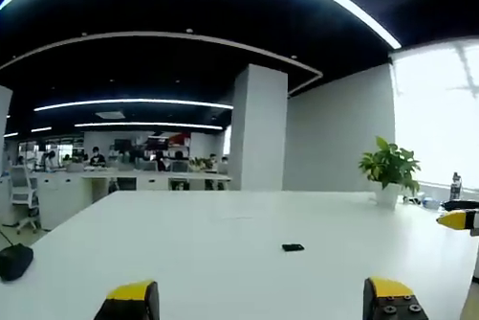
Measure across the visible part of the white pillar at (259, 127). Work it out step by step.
True span: about 95.4 cm
Opposite edges: (232, 126), (285, 129)
Span in the image = sqrt((285 - 232)^2 + (129 - 126)^2) = 53 px
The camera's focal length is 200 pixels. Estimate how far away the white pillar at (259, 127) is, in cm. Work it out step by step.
Distance = focal length * true span / span in the image = 200 * 95.4 / 53 = 360.0 cm
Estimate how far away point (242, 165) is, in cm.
334.5
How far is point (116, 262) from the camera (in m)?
0.233
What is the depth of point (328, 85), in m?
3.067
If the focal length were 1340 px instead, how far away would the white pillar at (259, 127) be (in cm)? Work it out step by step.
Distance = focal length * true span / span in the image = 1340 * 95.4 / 53 = 2412.0 cm
